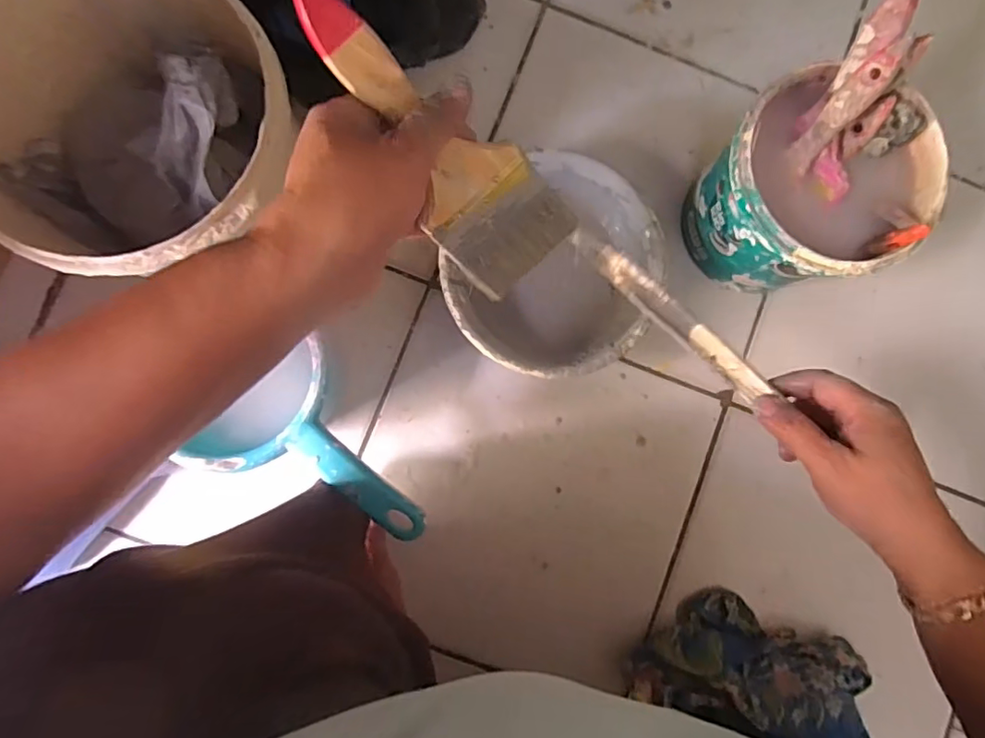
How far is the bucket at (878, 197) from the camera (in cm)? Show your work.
Edges: (688, 190), (948, 190)
Real span ≈ 23.1 cm
Apparent span = 948 - 688 = 260 px
Focal length ≈ 560 px
Depth = focal length · real span / apparent span = 560 · 23.1 / 260 = 49.8 cm
